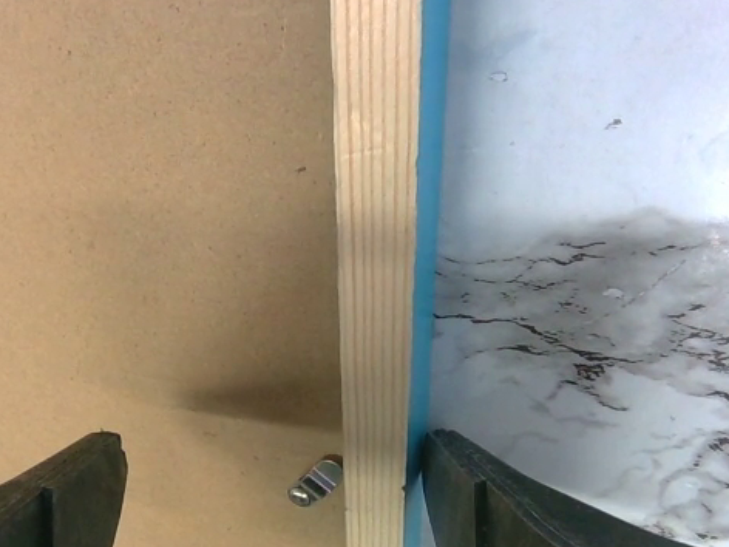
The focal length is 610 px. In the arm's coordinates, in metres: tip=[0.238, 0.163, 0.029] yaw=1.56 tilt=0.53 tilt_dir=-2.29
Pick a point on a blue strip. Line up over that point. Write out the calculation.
Blue strip: at (436, 16)
Going straight down, the gripper lands at: (292, 421)
Error right in the picture ≈ 0.029 m
Error up in the picture ≈ 0.091 m
Picture right, in the arm's axes = (cos(yaw), sin(yaw)) = (cos(1.56), sin(1.56)) = (0.011, 1.000)
Picture up, in the arm's axes = (-sin(yaw), cos(yaw)) = (-1.000, 0.011)
Move = error right × picture right + error up × picture up = 0.029 × (0.011, 1.000) + 0.091 × (-1.000, 0.011) = (-0.091, 0.030) m
Goal = tip + move = (0.238, 0.163) + (-0.091, 0.030) = (0.147, 0.193) m
Length of the move = √((-0.091)² + 0.030²) = 0.096 m
Lined up before the move (within 0.02 m)? 0.096 ≥ 0.02, so no
